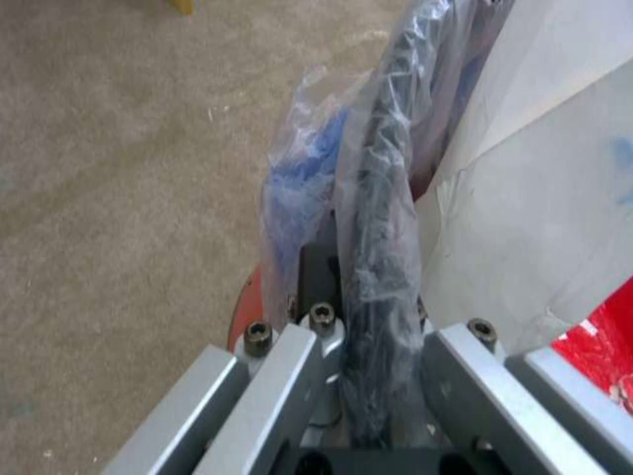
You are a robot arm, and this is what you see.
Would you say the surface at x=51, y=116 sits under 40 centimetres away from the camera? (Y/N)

N

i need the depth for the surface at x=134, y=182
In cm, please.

Roughly 56.3 centimetres

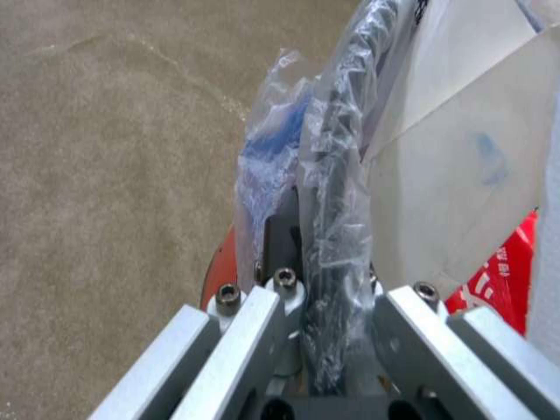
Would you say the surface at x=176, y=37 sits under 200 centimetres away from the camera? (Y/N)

Y

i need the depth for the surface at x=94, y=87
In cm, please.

Roughly 64.5 centimetres

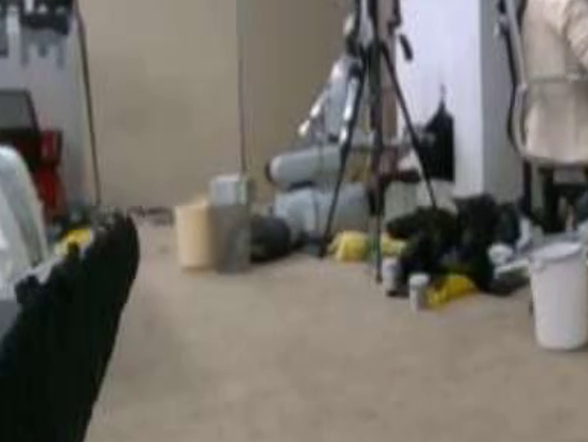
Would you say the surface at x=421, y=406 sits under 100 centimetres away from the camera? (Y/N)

N

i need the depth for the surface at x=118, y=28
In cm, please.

Roughly 615.8 centimetres

